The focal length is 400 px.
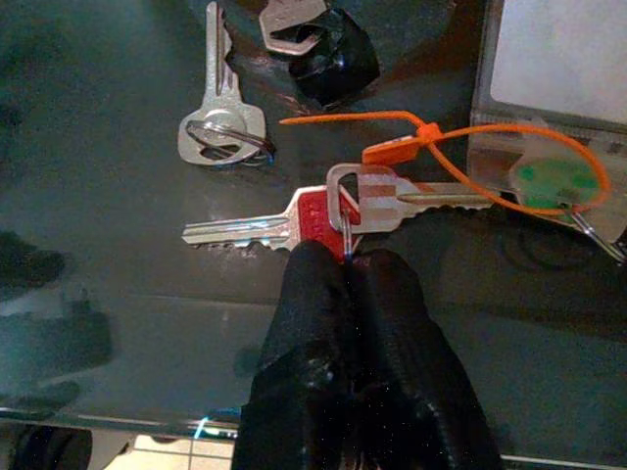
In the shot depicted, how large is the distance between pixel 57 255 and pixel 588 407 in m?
0.160

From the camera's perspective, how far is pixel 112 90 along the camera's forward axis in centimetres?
13.7

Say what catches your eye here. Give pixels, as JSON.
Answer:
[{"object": "orange zip tie", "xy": [460, 148]}]

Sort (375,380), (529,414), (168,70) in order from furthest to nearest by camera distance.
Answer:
(168,70)
(529,414)
(375,380)

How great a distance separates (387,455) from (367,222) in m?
0.062

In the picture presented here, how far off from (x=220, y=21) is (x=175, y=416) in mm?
125

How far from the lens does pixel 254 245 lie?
0.119m

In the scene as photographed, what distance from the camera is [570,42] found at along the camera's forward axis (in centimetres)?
10.0

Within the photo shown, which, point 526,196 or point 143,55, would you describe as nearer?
point 526,196

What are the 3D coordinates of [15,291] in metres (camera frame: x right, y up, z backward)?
(-0.095, -0.019, -0.125)

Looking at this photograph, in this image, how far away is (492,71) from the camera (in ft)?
0.346

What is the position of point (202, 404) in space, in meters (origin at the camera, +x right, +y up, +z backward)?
(-0.031, -0.049, -0.111)

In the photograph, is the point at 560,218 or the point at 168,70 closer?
the point at 560,218

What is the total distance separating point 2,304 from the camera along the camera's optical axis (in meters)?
0.124

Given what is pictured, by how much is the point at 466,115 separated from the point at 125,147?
11.0 centimetres

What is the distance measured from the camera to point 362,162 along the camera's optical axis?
11.4 cm

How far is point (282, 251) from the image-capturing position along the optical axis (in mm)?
118

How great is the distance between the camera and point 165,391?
0.372ft
